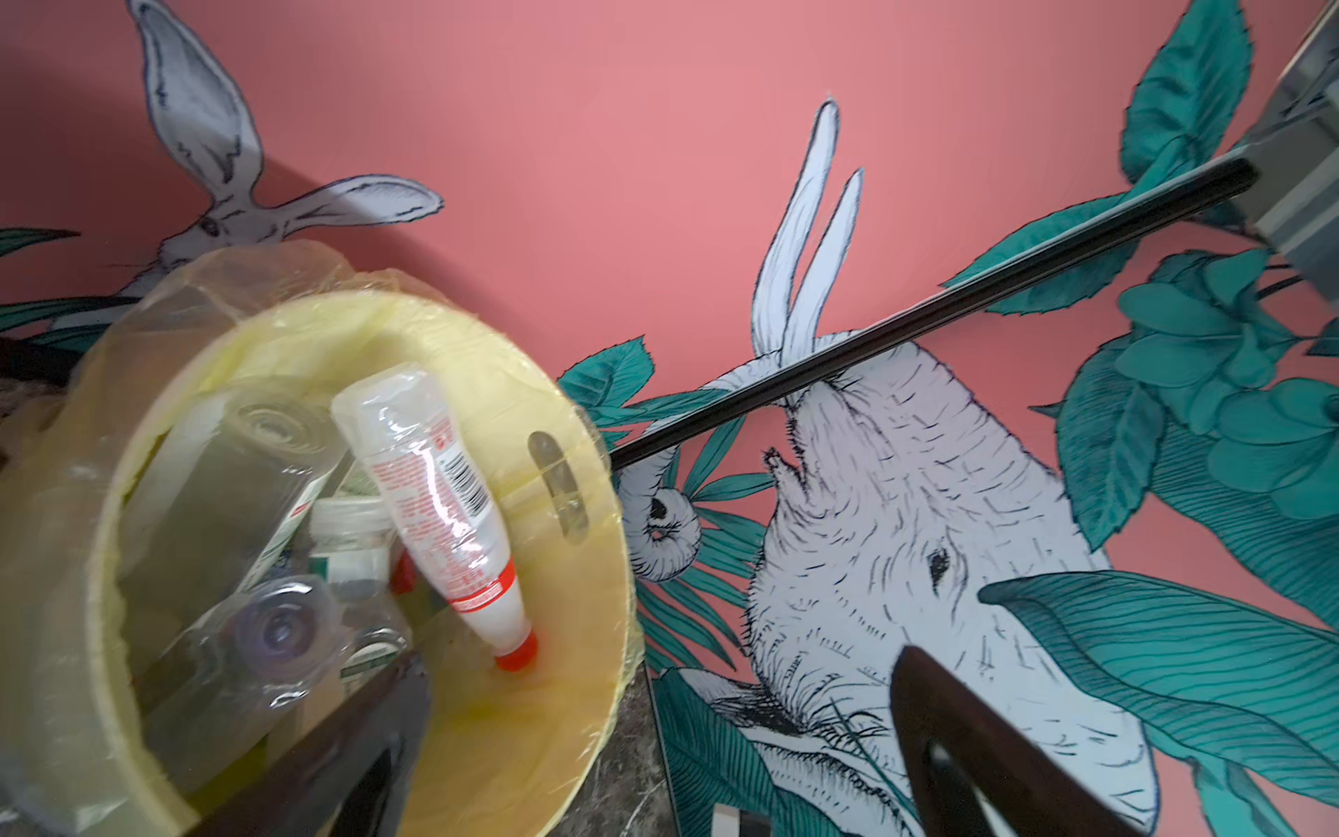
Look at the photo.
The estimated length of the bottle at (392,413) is 21.1 centimetres.
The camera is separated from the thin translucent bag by 19.6 centimetres.
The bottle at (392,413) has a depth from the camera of 24.8 centimetres.
